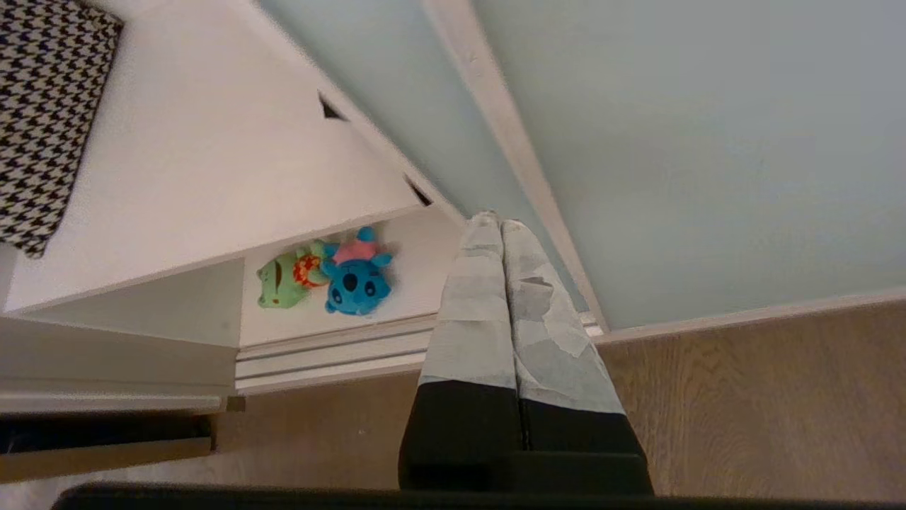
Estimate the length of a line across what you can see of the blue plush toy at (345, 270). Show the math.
Actual span ≈ 13.0 cm
Endpoints: (323, 270), (381, 270)
Span in the image = 381 - 323 = 58 px
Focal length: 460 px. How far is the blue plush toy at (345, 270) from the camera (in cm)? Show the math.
Depth = focal length · actual span / span in the image = 460 · 13.0 / 58 = 103.1 cm
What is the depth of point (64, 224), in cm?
67.4
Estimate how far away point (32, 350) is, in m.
0.726
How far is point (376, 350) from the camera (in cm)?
98.0
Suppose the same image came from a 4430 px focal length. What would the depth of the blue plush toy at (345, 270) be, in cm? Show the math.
Depth = focal length · actual span / span in the image = 4430 · 13.0 / 58 = 992.9 cm
